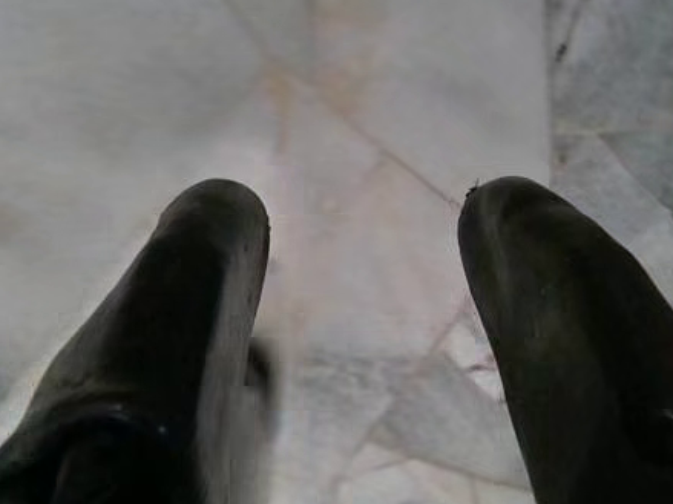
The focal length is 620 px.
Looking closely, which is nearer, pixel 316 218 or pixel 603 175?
pixel 316 218

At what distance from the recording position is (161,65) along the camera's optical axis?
622 mm

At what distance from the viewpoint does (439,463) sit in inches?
25.64

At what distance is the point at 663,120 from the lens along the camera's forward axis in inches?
27.37

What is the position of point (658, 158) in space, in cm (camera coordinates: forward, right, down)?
(69.3, 36.5, -10.7)

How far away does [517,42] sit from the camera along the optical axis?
2.222 feet

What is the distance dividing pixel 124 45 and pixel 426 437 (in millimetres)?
506

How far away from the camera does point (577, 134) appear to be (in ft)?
2.241

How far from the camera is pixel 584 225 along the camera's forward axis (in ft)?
0.251

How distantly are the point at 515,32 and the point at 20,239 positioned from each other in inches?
21.84

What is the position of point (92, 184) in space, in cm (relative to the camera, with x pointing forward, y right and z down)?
(60.8, -23.8, -6.6)

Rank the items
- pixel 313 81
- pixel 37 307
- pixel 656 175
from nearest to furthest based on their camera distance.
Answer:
1. pixel 37 307
2. pixel 313 81
3. pixel 656 175

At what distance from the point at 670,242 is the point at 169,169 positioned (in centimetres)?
55.7

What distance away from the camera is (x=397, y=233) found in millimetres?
655

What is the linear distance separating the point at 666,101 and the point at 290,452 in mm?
573

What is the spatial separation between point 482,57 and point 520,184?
2.060ft

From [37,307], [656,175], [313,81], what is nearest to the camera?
[37,307]

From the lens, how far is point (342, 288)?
645mm

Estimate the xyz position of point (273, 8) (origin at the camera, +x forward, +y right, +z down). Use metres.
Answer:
(0.640, -0.065, -0.249)

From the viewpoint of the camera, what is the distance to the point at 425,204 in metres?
0.660

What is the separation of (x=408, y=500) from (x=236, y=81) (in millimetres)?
473

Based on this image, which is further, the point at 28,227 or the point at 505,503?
the point at 505,503
